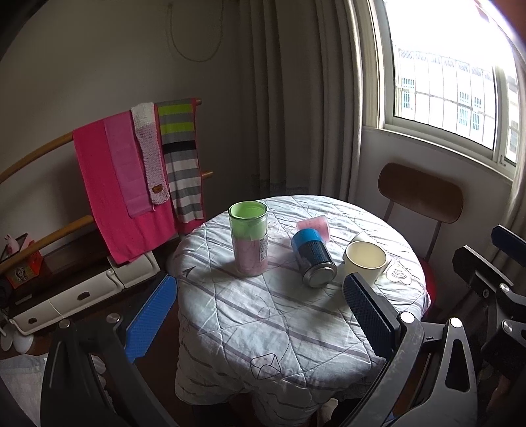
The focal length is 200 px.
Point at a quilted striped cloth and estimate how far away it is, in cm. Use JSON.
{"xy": [176, 114], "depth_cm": 92.6}
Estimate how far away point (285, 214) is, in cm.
56.5
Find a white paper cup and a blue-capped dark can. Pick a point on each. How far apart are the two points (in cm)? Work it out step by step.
White paper cup: at (366, 258), depth ~ 30.8 cm
Blue-capped dark can: at (318, 269), depth ~ 31.4 cm
Offset across the image ~ 8.7 cm
Depth offset = 31.4 - 30.8 = 0.6 cm
Distance = sqrt(offset across the image**2 + depth offset**2) = sqrt(8.7**2 + 0.6**2) = 8.7 cm
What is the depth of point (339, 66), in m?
0.700
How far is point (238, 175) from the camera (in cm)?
164.9
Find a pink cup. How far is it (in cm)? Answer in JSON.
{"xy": [318, 223], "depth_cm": 42.4}
